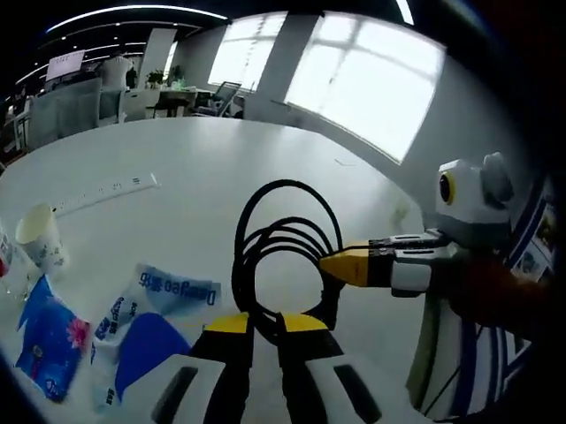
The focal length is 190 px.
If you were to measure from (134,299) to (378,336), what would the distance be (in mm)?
340

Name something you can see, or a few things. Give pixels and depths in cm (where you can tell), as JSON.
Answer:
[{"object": "white table", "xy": [221, 168], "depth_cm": 42.2}, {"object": "white power strip", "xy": [102, 188]}, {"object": "coiled black cable", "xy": [283, 252]}, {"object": "paper cup", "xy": [37, 237]}, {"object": "clear-and-blue tissue pack", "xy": [150, 305]}]

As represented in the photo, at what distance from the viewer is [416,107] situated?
1.080 metres

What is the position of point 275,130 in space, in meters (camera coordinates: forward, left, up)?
(0.835, 0.003, 0.456)

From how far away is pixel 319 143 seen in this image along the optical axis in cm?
89.1

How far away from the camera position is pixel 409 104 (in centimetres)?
112.9

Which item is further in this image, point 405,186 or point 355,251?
point 405,186

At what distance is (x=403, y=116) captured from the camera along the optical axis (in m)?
1.220

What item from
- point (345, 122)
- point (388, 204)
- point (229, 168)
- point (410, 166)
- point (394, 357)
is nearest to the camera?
point (394, 357)

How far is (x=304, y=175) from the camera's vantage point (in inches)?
20.50

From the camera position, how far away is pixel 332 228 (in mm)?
378

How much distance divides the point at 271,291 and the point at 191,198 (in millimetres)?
218

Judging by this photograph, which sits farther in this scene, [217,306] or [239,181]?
[239,181]

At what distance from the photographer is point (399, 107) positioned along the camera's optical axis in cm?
121.2

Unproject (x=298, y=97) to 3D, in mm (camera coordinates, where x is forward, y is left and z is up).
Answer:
(1962, -283, 1591)

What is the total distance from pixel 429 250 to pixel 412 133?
1805 millimetres

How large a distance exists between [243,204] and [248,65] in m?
3.083

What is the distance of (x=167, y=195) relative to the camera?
30.4cm
